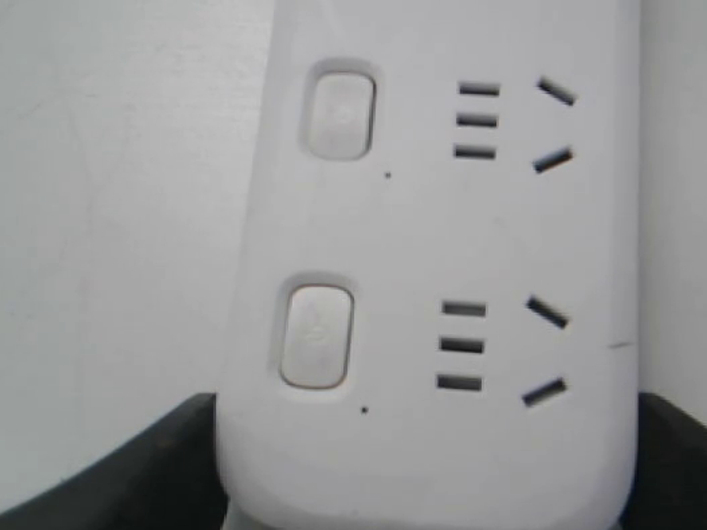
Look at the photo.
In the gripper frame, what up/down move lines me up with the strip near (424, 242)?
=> 0.041 metres up.
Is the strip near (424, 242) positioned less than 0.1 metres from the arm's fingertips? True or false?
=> True.
